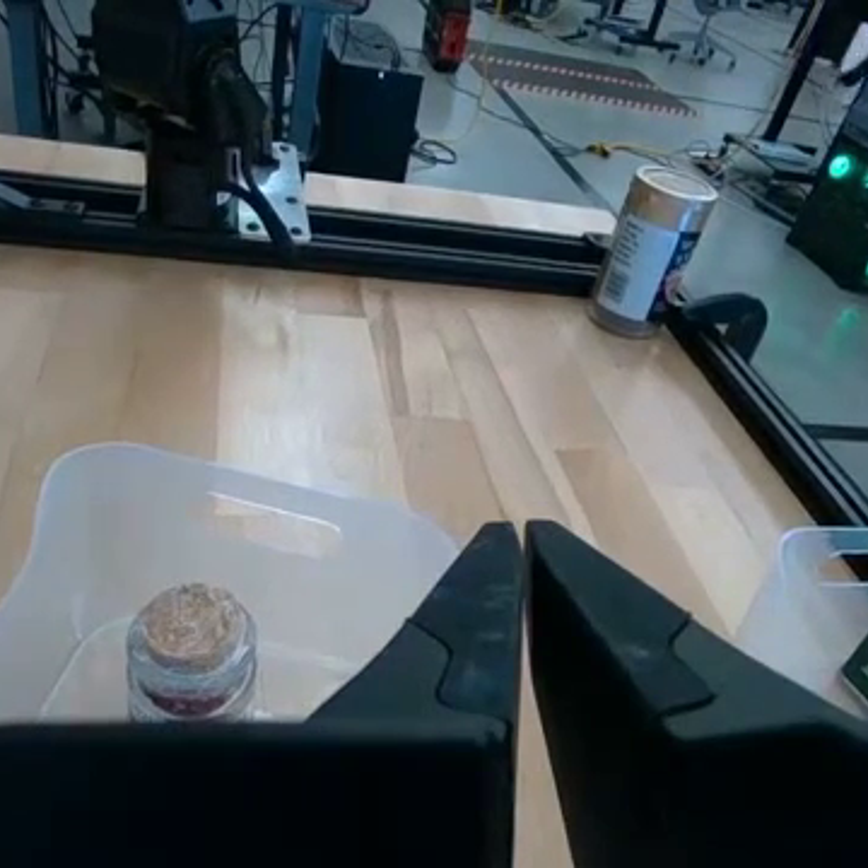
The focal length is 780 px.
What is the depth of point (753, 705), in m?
0.06
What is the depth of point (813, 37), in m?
4.09
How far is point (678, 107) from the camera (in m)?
4.78
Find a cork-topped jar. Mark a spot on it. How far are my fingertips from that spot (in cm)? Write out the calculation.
Where the fingertips would meet: pixel (509, 565), depth ≈ 10.9 cm
Cork-topped jar: pixel (191, 628), depth ≈ 23.9 cm
Forward = object depth - fingertip depth = 23.9 - 10.9 = 13.0 cm
Right of the fingertips ≈ -8.5 cm
Down from the fingertips ≈ 4.2 cm
Straight-line distance = sqrt(forward^2 + right^2 + down^2) = sqrt(13.0^2 + (-8.5)^2 + 4.2^2) = 16.1 cm
